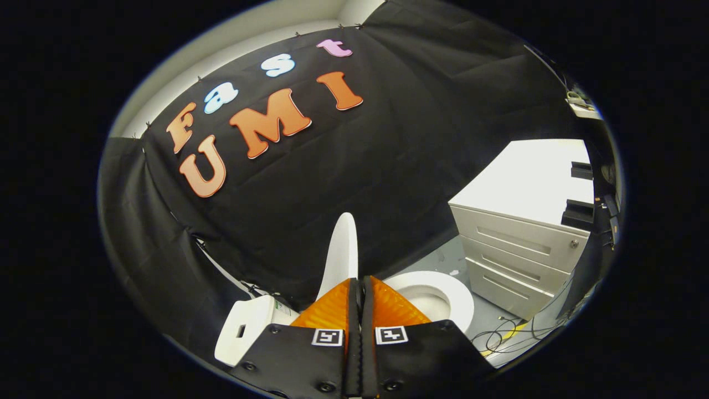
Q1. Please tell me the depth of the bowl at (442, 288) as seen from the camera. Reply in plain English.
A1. The bowl at (442, 288) sits 44.8 cm from the camera.

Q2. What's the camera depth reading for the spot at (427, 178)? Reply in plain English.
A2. The estimated depth of the spot at (427, 178) from the camera is 113.2 cm.

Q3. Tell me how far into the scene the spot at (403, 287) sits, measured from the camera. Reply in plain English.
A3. The camera is separated from the spot at (403, 287) by 56.2 cm.

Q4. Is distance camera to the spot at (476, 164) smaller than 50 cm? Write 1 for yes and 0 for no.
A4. 0

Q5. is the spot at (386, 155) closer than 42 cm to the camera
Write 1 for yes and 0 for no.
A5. 0

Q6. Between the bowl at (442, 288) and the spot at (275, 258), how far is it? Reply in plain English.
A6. The distance of the spot at (275, 258) from the bowl at (442, 288) is about 101.3 cm.

